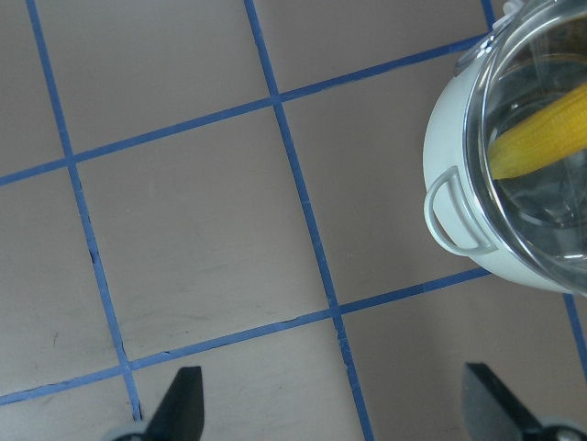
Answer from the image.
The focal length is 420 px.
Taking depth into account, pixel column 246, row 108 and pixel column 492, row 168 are 26 centimetres apart.
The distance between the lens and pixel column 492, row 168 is 37 centimetres.
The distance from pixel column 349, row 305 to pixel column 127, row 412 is 27 centimetres.
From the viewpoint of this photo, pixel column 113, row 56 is 47 centimetres away.
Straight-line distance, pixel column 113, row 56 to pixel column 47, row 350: 33 centimetres.
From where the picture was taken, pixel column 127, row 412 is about 47 centimetres away.
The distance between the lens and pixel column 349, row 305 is 45 centimetres.
